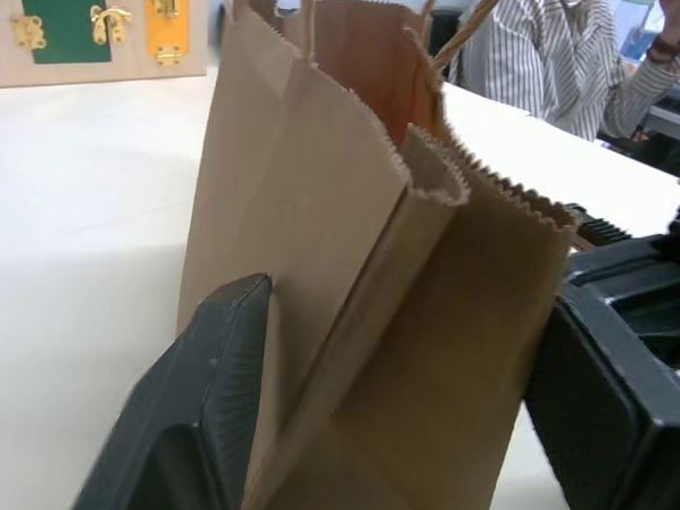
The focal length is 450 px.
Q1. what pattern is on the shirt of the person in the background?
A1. it has thin dark and light stripes.

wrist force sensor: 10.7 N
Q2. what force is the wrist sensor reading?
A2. 10.7 N

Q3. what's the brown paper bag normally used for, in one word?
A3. carrying

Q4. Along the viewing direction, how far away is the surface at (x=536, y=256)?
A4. 7.1 cm.

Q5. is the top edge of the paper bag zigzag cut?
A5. yes, it's jagged

